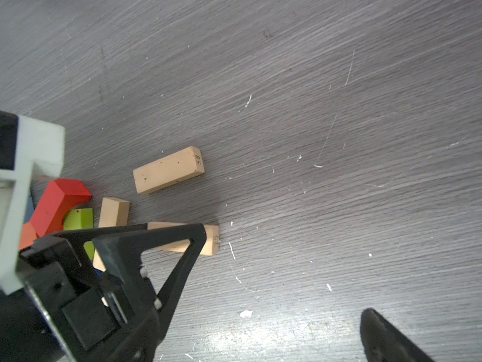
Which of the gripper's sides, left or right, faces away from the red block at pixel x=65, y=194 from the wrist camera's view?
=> right
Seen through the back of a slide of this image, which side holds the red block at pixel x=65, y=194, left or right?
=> right
